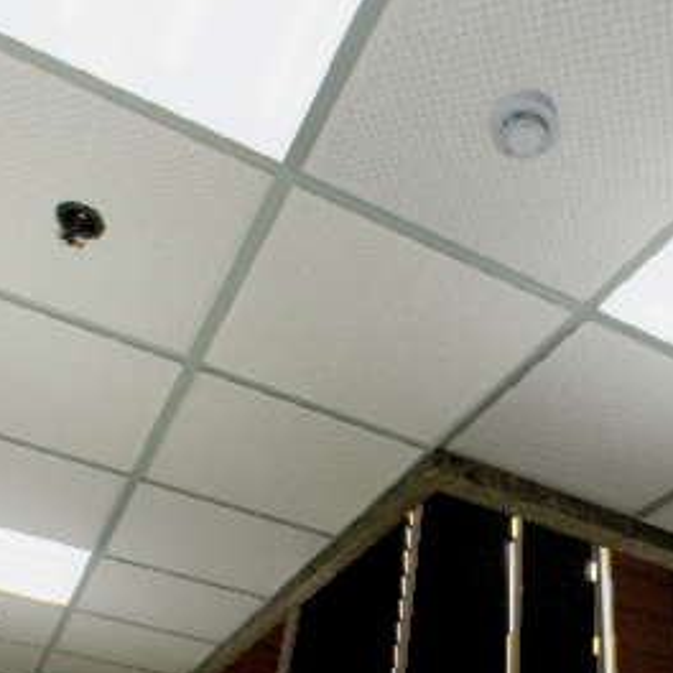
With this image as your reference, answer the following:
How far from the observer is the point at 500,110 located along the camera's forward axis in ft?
6.50

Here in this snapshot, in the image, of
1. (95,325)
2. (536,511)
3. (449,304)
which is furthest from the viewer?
(536,511)

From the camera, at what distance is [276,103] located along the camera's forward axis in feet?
7.02

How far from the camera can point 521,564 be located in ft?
30.8

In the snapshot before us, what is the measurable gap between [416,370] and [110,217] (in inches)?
43.4

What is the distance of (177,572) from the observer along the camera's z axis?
461 cm

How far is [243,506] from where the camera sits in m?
3.88

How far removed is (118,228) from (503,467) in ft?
5.70

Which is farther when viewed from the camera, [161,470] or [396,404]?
[161,470]

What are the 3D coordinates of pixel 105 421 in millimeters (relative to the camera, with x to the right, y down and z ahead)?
(-921, 365, 3462)

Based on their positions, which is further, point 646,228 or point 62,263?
point 62,263

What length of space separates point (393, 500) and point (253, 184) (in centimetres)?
167

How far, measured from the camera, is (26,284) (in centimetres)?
286

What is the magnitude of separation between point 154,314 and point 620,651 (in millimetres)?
8308

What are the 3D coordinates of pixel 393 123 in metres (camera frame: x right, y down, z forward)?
(0.16, -0.53, 2.12)

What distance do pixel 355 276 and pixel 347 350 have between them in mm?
371

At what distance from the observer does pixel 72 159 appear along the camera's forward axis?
2.40m

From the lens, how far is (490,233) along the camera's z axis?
7.67 feet

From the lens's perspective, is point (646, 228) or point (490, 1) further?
point (646, 228)

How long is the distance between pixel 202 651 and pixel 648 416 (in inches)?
156

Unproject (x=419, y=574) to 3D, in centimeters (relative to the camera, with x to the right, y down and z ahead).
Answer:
(94, 268, 886)

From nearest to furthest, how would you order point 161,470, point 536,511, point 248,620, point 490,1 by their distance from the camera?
point 490,1 → point 536,511 → point 161,470 → point 248,620

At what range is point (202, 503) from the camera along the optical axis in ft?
12.8
